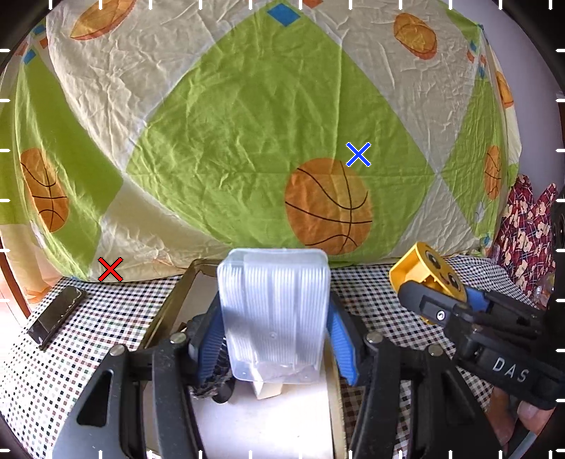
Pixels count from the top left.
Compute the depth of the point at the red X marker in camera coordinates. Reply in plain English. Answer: I'd estimate 29.6 centimetres.
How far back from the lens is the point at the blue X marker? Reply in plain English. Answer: It's roughly 28.4 centimetres from the lens.
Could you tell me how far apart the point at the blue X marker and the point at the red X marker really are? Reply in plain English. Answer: About 44.9 centimetres apart.
